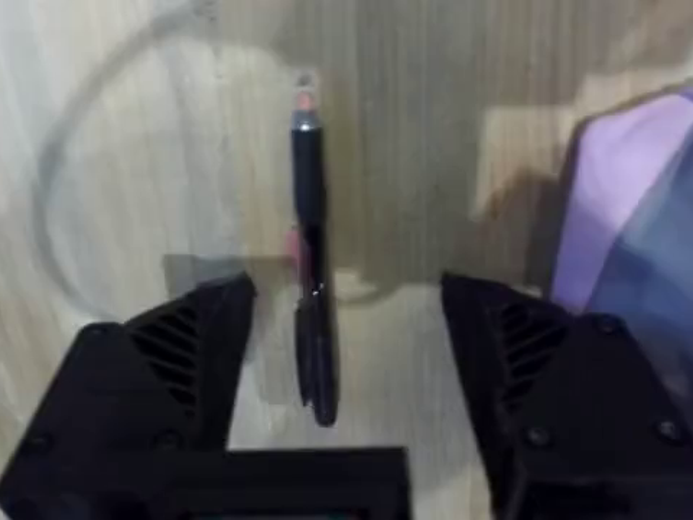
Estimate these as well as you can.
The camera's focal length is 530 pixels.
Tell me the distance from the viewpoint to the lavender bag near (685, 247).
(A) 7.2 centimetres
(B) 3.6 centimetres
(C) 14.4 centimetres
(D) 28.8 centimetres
C
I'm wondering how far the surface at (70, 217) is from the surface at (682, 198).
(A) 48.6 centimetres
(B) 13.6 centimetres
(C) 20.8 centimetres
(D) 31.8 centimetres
C
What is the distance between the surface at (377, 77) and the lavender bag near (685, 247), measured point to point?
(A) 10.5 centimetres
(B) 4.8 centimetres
A
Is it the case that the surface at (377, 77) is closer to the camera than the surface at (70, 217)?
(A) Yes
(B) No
A
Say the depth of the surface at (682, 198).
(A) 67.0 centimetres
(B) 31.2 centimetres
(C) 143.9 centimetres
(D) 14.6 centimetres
D
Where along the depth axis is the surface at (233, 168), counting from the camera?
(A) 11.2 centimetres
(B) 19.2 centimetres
B
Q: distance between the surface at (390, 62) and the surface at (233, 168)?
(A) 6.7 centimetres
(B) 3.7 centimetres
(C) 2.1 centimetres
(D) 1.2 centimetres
A
